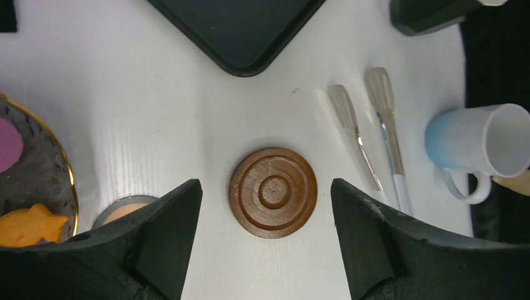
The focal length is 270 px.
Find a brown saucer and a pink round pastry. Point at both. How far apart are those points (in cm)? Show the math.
Brown saucer: pixel (273, 181), depth ≈ 32.2 cm
Pink round pastry: pixel (12, 144), depth ≈ 23.3 cm
Difference across the image ≈ 23.3 cm
Depth difference = 32.2 - 23.3 = 8.9 cm
Straight-line distance = √(difference across the image² + depth difference²) = √(23.3² + 8.9²) = 24.9 cm
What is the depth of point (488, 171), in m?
0.317
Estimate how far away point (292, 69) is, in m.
0.332
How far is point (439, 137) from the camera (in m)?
0.367
